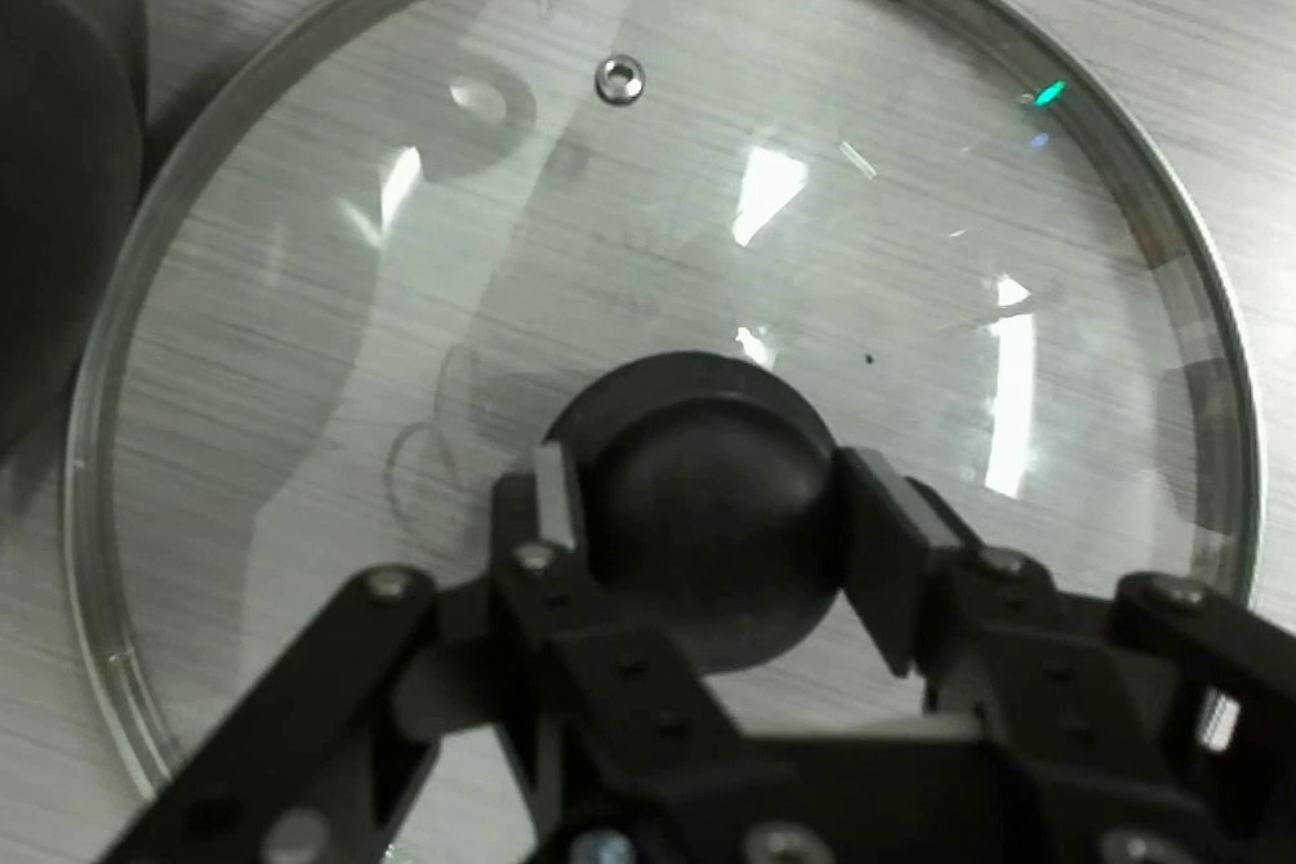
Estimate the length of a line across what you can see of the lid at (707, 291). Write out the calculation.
Actual size ~ 24.2 cm
Opposite edges: (75, 402), (1189, 207)
Size in pixels = sqrt((1189 - 75)**2 + (402 - 207)**2) = 1131 px
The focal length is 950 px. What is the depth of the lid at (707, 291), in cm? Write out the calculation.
Distance from the camera = focal length * actual size / size in pixels = 950 * 24.2 / 1131 = 20.3 cm
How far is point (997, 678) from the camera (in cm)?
9.7
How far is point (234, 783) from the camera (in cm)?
8.7
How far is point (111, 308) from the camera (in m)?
0.201
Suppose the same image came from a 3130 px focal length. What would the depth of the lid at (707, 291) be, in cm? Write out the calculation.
Distance from the camera = focal length * actual size / size in pixels = 3130 * 24.2 / 1131 = 67.0 cm
